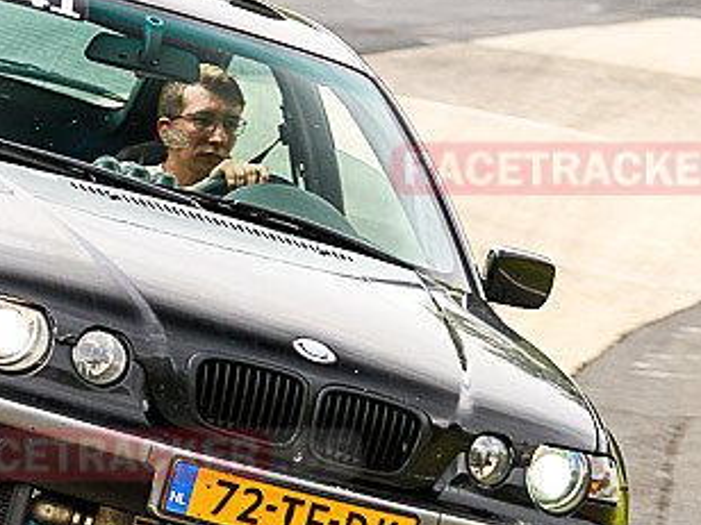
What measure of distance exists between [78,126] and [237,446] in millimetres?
2781

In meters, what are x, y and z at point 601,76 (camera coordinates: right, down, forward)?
(1.70, -1.26, 37.24)

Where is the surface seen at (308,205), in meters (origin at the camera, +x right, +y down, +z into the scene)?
(-0.11, -0.15, 14.91)

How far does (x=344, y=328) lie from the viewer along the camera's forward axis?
42.0 ft

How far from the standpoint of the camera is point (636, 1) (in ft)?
153

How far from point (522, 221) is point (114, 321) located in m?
16.6

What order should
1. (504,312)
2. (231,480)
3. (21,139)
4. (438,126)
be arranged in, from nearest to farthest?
(231,480)
(21,139)
(504,312)
(438,126)

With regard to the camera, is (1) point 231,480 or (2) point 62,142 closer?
(1) point 231,480

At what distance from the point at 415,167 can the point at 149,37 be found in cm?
96

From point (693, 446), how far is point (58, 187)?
311 inches

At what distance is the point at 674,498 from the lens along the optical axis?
19.5 metres

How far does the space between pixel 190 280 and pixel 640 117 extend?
22113mm

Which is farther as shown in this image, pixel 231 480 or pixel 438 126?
pixel 438 126

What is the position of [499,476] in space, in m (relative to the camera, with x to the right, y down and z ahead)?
(0.34, 0.49, 12.63)

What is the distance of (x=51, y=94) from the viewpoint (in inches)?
584

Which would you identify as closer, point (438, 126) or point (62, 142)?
point (62, 142)

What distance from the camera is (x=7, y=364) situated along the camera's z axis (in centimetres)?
1206

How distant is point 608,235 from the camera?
28821 millimetres

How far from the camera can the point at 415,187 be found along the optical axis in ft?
50.8

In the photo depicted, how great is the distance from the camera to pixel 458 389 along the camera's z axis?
12739mm

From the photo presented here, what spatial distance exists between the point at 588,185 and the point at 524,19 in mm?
11948

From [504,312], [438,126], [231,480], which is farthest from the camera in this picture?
[438,126]

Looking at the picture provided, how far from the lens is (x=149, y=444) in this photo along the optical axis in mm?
12003
